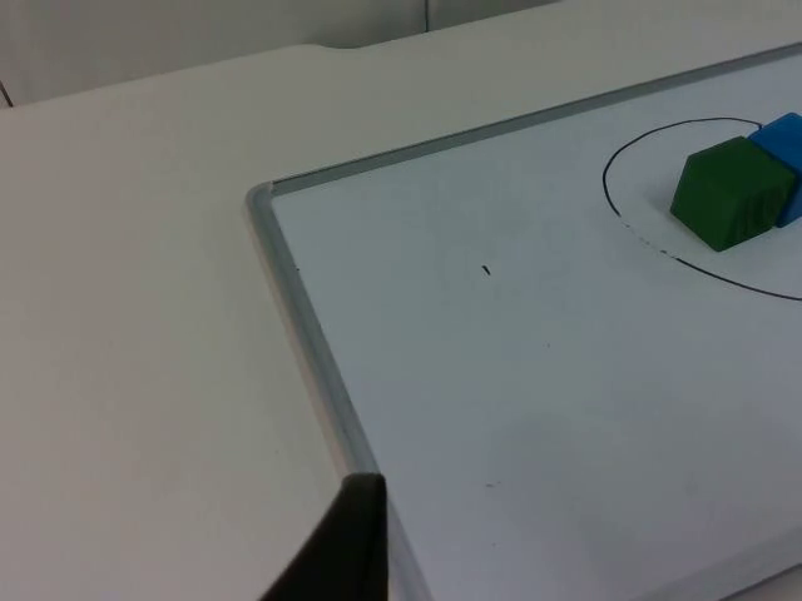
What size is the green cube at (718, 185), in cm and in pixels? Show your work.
True size ~ 7.6 cm
Edges: (686, 162), (773, 224)
Size in the image = sqrt((773 - 686)**2 + (224 - 162)**2) = 107 px
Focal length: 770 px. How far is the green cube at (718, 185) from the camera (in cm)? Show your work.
Depth = focal length * true size / size in the image = 770 * 7.6 / 107 = 54.7 cm
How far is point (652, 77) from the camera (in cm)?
69.3
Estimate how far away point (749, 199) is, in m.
0.504
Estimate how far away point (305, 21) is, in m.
0.751
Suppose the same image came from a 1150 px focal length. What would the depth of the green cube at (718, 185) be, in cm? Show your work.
Depth = focal length * true size / size in the image = 1150 * 7.6 / 107 = 81.7 cm
